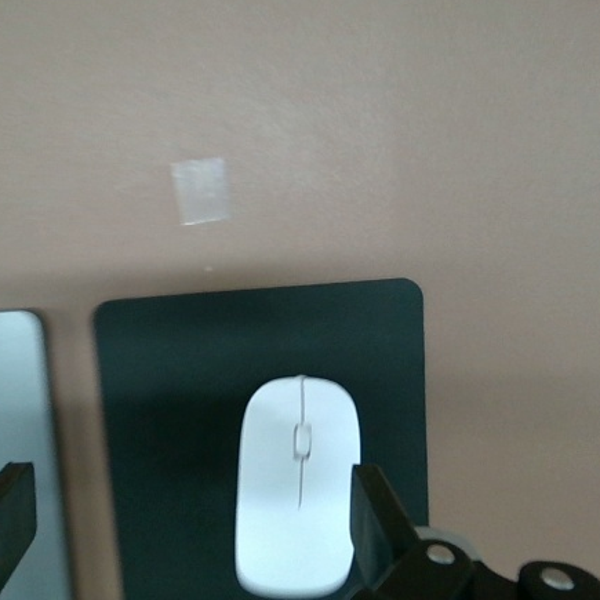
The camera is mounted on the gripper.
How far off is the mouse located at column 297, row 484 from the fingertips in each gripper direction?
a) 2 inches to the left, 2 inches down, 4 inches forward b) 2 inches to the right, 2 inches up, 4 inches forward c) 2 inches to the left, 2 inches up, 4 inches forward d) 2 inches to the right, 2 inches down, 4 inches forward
d
